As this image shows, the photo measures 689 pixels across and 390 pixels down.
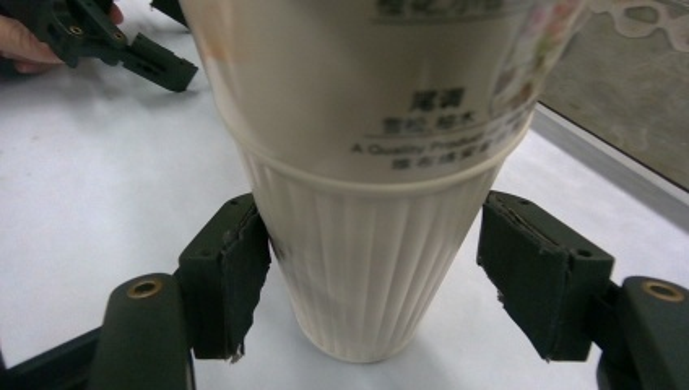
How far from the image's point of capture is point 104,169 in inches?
8.16

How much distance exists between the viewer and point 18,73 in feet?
0.882

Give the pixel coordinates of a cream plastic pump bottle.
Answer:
[366, 202]

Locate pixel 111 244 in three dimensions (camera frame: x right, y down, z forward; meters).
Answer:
(-0.117, 0.025, 0.176)

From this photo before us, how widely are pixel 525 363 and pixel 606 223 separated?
0.287ft

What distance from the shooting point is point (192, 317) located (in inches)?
2.74

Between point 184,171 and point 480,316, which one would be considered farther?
point 184,171

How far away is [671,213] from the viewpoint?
17.8cm

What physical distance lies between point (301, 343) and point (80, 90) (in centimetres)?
24.8

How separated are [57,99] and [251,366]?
0.788 feet

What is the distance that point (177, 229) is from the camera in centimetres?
18.1

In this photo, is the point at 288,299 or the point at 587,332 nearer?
the point at 587,332

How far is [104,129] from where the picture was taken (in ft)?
0.751

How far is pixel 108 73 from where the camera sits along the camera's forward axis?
0.266 meters

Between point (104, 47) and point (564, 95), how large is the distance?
27.2cm

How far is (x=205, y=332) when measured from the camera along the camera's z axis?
0.070 meters

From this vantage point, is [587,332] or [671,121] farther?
[671,121]

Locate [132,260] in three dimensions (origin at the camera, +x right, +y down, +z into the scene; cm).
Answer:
(-10.3, 3.2, 17.1)
